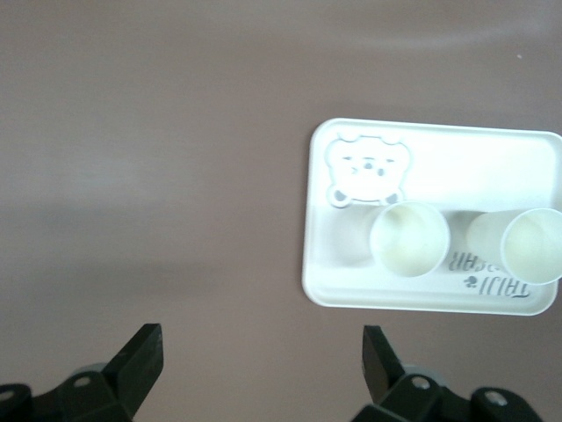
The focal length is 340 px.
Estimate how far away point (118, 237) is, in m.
0.406
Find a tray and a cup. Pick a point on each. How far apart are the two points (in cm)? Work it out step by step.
Tray: at (469, 171), depth ≈ 40.5 cm
Cup: at (520, 241), depth ≈ 36.9 cm
Offset across the image ≈ 8.8 cm
Depth offset = 40.5 - 36.9 = 3.6 cm
Total distance = √(offset across the image² + depth offset²) = √(8.8² + 3.6²) = 9.5 cm
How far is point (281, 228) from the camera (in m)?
0.409
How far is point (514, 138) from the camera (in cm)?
40.3
